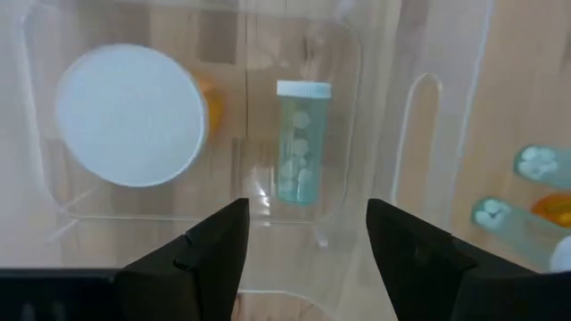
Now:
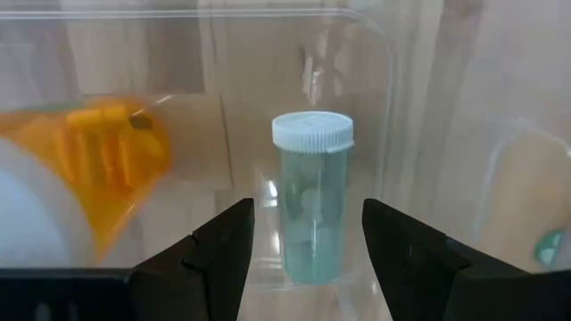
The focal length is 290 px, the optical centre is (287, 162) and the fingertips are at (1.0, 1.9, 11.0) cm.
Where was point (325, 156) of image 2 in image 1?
[310, 100]
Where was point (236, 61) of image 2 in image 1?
[259, 44]
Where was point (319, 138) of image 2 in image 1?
[307, 88]
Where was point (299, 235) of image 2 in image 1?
[288, 171]
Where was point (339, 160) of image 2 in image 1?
[320, 106]
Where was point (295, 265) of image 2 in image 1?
[284, 192]
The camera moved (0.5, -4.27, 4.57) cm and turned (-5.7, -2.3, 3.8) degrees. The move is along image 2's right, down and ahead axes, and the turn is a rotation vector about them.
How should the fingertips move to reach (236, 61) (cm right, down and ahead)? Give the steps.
In image 1: (259, 44)
Lens distortion: small
With the camera's turn undone = (259, 44) rotated by (5.7, 2.3, -3.8) degrees = (261, 11)
Shift in y = 11 - 61 = -50 px
Pixels from centre = 11 - 162 = -151 px
Depth = (focal length * move down - pixels from centre * move ahead) / shift = (290 * (-4.27) - (-151) * 4.57) / (-50) = (-1238.3 - (-690.07)) / (-50) = -548.23 / (-50) = 11.0 cm
Right of the camera = (x - centre x) * depth / focal length = (236 - 287) * 11.0 / 290 = -1.9 cm
Down from the camera = (y - centre y) * depth / focal length = (61 - 162) * 11.0 / 290 = -3.8 cm
From the fingertips = (right, down, depth) - fingertips = (-1.9, -3.8, 11.0) - (1.0, 1.9, 11.0) = (-2.9, -5.7, 0.0) cm
Is that point where the fingertips would close? no
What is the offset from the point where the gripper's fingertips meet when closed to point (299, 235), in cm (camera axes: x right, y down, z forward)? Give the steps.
In image 1: (288, 171)
Lens distortion: small
With the camera's turn undone = (288, 171) rotated by (5.7, 2.3, -3.8) degrees = (299, 142)
Shift in y = 142 - 235 = -93 px
Pixels from centre = 142 - 162 = -20 px
Depth = (focal length * move down - pixels from centre * move ahead) / shift = (290 * (-4.27) - (-20) * 4.57) / (-93) = (-1238.3 - (-91.4)) / (-93) = -1146.9 / (-93) = 12.3 cm
Right of the camera = (x - centre x) * depth / focal length = (299 - 287) * 12.3 / 290 = 0.5 cm
Down from the camera = (y - centre y) * depth / focal length = (235 - 162) * 12.3 / 290 = 3.1 cm
From the fingertips = (right, down, depth) - fingertips = (0.5, 3.1, 12.3) - (1.0, 1.9, 11.0) = (-0.5, 1.2, 1.3) cm
Is that point where the fingertips would close? maybe
